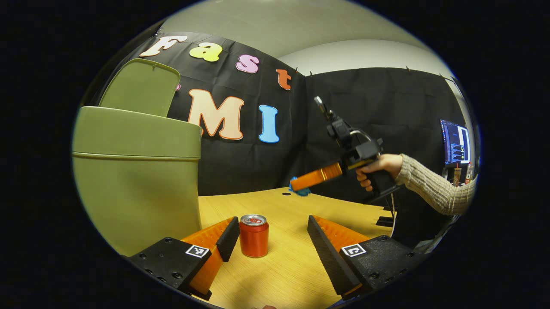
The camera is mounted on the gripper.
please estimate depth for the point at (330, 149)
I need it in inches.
40.4 in
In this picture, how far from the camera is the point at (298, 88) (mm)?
1169 mm
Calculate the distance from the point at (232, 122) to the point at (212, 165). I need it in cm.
29.1 cm
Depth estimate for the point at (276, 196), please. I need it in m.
0.764 m
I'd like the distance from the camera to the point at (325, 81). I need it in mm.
1097 mm
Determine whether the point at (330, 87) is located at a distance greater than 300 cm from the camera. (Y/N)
N
